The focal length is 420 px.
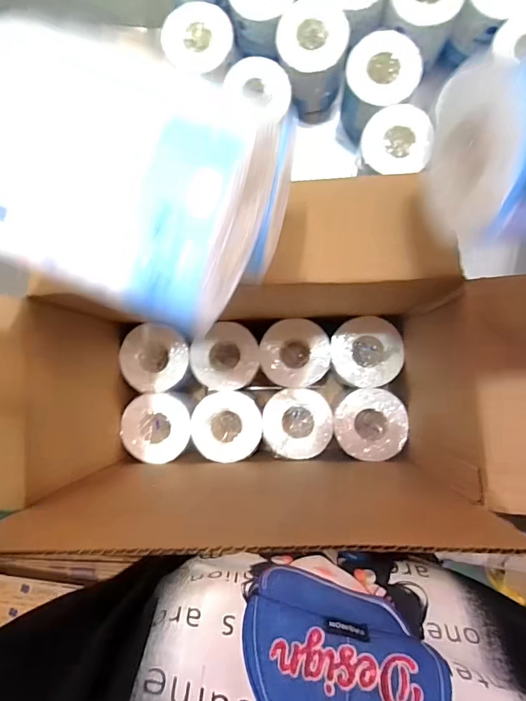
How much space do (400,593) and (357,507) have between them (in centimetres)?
33.5

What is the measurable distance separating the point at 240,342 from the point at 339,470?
0.225 m

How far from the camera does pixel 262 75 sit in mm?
582

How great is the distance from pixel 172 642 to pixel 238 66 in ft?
2.182

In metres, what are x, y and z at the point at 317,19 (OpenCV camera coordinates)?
(0.075, -0.456, 0.571)

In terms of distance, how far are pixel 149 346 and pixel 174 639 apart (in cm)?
45.6

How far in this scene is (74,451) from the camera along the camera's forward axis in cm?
48.8

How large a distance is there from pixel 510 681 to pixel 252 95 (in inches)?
25.63

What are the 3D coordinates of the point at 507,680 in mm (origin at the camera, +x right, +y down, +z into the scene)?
(121, 164, 206)

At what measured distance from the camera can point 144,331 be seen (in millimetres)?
603

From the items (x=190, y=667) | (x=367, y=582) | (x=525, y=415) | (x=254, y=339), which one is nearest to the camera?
(x=190, y=667)

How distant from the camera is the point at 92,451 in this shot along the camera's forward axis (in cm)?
53.1

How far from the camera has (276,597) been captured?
0.694 feet

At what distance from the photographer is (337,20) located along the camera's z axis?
0.569m

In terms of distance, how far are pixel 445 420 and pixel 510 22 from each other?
21.34 inches

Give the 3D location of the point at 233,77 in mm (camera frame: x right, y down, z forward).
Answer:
(-42, -381, 580)

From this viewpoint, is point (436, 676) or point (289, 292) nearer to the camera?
point (436, 676)

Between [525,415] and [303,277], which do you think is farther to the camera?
[525,415]

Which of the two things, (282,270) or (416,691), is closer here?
(416,691)

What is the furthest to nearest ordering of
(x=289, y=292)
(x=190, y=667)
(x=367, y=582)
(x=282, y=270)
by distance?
1. (x=289, y=292)
2. (x=282, y=270)
3. (x=367, y=582)
4. (x=190, y=667)

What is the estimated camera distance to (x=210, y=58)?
0.587 metres

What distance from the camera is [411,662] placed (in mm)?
193

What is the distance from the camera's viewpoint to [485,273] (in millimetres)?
352
